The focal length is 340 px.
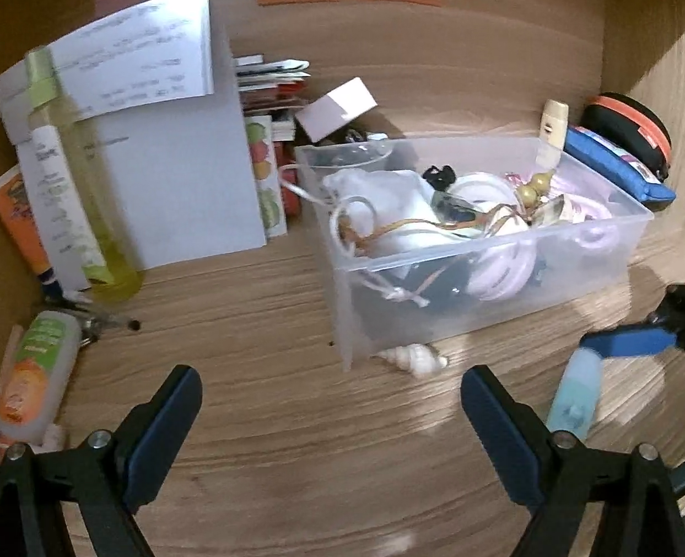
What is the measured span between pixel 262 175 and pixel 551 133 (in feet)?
1.289

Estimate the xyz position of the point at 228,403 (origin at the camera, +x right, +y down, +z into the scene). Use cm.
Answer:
(-6.4, 7.1, 17.6)

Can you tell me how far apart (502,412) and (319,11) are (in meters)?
0.378

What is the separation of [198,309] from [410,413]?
0.166 meters

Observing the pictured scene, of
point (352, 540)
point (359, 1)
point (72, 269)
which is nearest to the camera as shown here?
point (352, 540)

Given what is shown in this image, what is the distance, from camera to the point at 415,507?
128 mm

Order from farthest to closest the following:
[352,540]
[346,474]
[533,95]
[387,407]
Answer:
[533,95]
[387,407]
[346,474]
[352,540]

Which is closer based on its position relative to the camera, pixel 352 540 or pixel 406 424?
pixel 352 540

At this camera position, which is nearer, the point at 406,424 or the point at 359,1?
the point at 406,424

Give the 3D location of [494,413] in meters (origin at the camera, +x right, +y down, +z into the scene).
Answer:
(0.044, 0.039, 0.086)

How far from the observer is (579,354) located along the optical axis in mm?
152

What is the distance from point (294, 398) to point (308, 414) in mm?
13

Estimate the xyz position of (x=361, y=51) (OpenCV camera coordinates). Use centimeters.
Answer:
(2.3, -25.0, 31.3)

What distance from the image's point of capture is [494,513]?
0.392 feet

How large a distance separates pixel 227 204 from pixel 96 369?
167mm

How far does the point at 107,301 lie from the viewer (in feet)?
0.776

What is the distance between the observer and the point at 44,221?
20.5 cm

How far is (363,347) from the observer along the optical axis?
182 millimetres

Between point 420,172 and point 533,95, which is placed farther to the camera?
point 533,95

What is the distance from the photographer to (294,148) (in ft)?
0.901

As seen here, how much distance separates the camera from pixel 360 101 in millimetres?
285

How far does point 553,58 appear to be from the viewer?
34.4cm

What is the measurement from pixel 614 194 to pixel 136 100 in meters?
0.368
